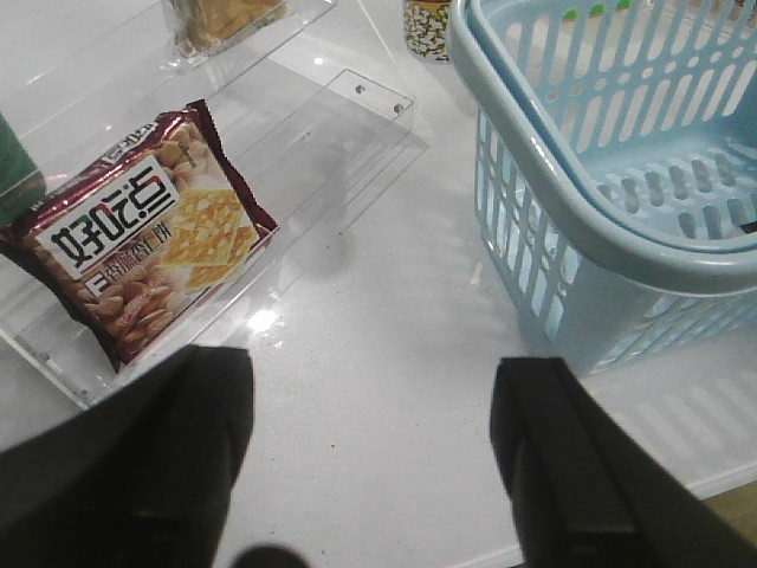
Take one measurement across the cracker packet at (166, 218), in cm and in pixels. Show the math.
Real size: about 13.5 cm
Edge pixels: (61, 298), (233, 168)
Apparent size = sqrt((233 - 61)^2 + (298 - 168)^2) = 216 px
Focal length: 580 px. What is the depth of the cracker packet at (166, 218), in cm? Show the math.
Distance from the camera = focal length * real size / apparent size = 580 * 13.5 / 216 = 36.2 cm
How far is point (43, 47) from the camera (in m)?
0.617
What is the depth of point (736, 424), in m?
0.370
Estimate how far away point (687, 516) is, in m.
0.071
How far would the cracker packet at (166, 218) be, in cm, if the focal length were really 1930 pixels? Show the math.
Distance from the camera = focal length * real size / apparent size = 1930 * 13.5 / 216 = 120.6 cm
